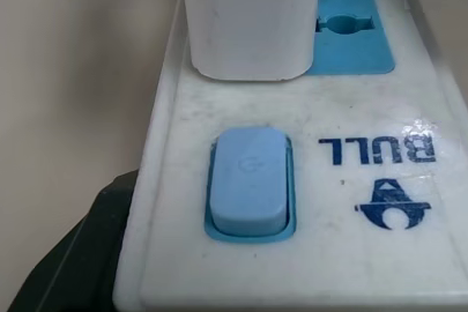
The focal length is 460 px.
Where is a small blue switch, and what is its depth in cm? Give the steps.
Location: (247, 201)
Opposite edges: (210, 182), (287, 182)
Apparent size = 287 - 210 = 77 px
Physical size ≈ 1.1 cm
Depth = focal length × physical size / apparent size = 460 × 1.1 / 77 = 6.6 cm
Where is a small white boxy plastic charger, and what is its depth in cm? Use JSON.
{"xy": [396, 276], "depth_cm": 6.2}
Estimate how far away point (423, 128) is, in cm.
7.9
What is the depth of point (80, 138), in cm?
12.4
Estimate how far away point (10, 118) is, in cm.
13.1
